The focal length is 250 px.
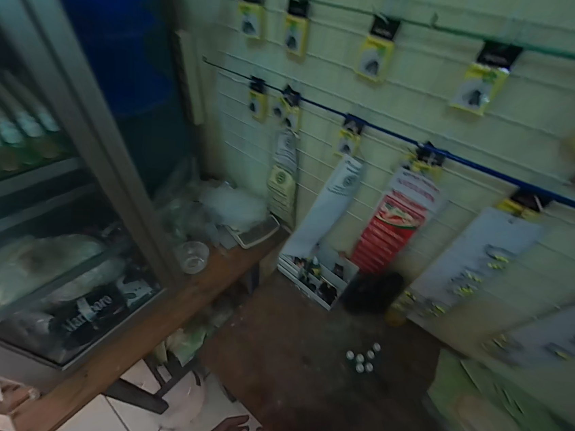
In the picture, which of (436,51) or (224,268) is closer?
(436,51)

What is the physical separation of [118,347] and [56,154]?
0.46 meters

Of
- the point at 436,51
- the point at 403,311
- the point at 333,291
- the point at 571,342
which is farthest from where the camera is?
the point at 333,291

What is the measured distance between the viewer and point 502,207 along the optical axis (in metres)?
0.47

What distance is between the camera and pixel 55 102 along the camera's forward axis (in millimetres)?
324

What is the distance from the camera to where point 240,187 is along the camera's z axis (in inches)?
37.45

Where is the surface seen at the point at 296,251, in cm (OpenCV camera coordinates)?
(2.8, 12.0, 83.2)

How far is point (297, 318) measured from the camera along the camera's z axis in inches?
30.31

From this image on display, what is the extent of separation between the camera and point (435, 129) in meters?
0.46

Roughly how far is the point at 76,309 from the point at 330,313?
0.66 metres

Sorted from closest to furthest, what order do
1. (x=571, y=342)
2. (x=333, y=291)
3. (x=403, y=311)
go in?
(x=571, y=342) → (x=403, y=311) → (x=333, y=291)

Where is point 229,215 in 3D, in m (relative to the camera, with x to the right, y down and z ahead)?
(-0.193, 0.000, 0.844)

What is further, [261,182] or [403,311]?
[261,182]

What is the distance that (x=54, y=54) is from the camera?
0.977 feet

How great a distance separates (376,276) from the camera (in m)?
0.78

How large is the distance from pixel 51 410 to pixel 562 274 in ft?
3.49

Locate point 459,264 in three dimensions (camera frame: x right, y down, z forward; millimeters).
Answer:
(381, 108, 558)

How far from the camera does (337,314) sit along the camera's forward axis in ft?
2.61

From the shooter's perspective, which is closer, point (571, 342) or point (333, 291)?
point (571, 342)

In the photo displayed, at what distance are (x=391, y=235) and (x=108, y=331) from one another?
0.71m

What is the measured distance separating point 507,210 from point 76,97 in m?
0.71

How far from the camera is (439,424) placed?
25.18 inches

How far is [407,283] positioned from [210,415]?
3.756ft
